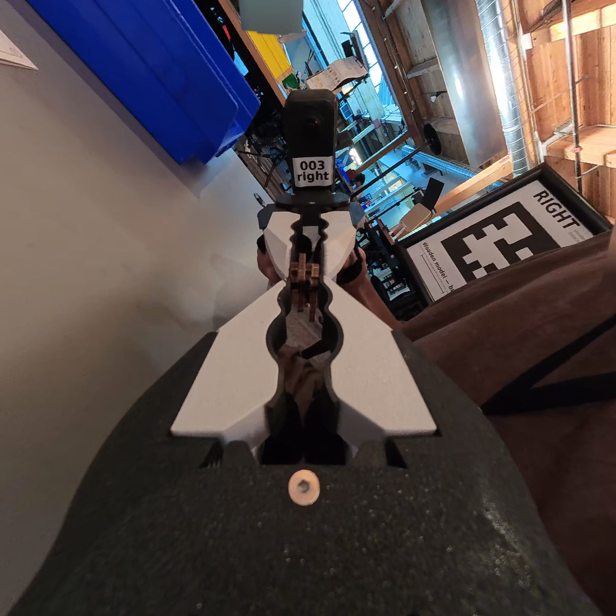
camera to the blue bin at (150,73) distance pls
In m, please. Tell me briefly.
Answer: Somewhere near 0.261 meters.
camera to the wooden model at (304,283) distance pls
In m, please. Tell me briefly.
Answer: Somewhere near 0.141 meters.
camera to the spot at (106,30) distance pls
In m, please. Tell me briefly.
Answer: Somewhere near 0.243 meters.
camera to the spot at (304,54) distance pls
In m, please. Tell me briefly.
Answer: Somewhere near 4.449 meters.
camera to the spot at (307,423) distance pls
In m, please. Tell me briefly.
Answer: Somewhere near 0.261 meters.
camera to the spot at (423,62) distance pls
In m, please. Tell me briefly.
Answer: Somewhere near 4.768 meters.
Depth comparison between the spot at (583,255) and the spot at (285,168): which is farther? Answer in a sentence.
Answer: That's the spot at (285,168).
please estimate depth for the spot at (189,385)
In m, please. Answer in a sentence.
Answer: The camera is 0.075 meters from the spot at (189,385).
